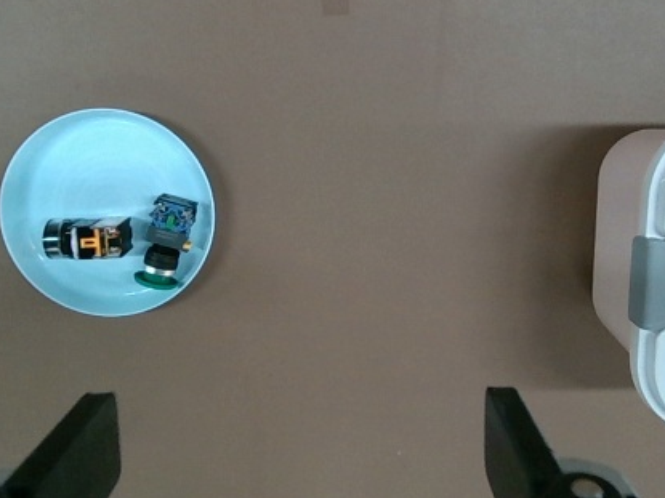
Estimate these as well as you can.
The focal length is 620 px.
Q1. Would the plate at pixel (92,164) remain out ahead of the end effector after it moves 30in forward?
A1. No

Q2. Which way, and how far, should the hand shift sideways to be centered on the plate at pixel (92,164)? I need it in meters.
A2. Left by 0.214m

